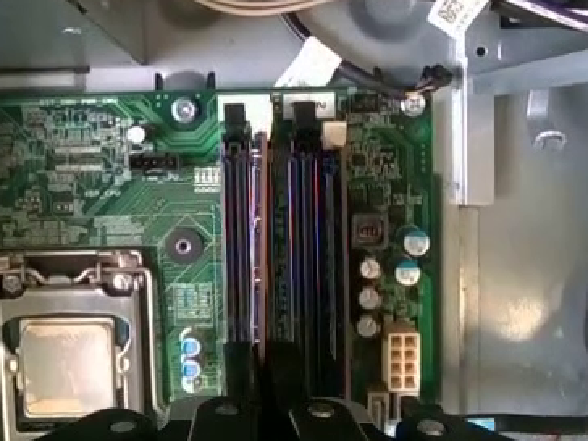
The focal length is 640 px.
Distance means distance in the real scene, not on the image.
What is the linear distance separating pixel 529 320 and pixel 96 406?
0.499ft

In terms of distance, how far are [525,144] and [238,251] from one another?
10.8 centimetres

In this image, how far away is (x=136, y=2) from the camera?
0.188 m

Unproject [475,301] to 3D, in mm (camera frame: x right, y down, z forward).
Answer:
(62, 28, 235)

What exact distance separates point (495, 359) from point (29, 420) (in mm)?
161

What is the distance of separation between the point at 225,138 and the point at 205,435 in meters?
0.105

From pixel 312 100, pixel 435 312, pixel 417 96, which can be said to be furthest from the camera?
pixel 435 312

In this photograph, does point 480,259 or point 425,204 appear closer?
point 425,204

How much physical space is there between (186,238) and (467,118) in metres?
0.099

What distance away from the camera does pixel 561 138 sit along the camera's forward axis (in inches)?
9.03

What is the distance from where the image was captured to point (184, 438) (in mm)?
112

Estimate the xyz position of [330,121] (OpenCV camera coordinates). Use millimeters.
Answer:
(10, -28, 182)

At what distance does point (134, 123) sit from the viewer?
197mm

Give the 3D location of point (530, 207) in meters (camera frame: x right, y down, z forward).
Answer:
(0.081, -0.005, 0.234)

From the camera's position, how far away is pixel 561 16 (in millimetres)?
192

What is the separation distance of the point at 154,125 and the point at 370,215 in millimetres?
73

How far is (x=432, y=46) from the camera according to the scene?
214 millimetres

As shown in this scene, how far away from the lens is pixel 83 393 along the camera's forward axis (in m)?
0.203

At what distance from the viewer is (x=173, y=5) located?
20.1cm

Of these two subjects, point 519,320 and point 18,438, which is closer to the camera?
point 18,438

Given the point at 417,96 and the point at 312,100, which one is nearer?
the point at 312,100

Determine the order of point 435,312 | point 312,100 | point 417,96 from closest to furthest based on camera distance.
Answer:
point 312,100 → point 417,96 → point 435,312

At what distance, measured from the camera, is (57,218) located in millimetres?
198
